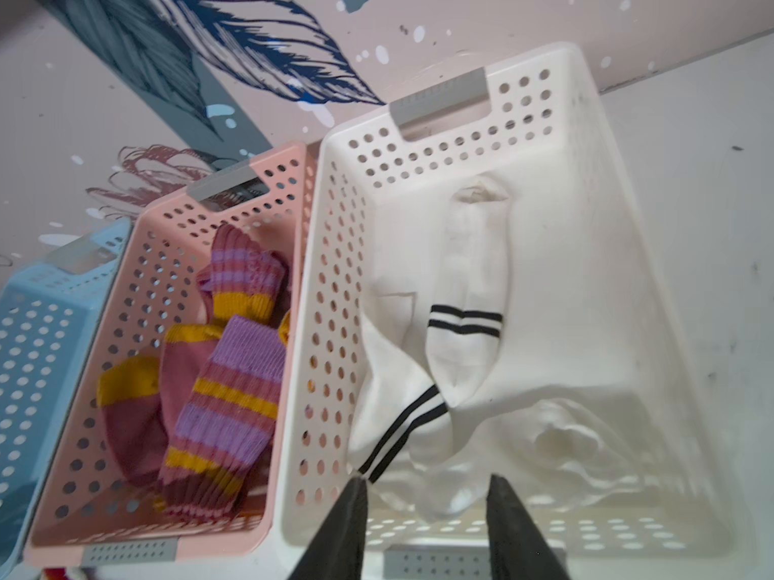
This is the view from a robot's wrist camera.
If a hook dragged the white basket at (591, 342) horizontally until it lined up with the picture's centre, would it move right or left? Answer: Left
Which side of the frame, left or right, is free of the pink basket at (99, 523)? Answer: Right
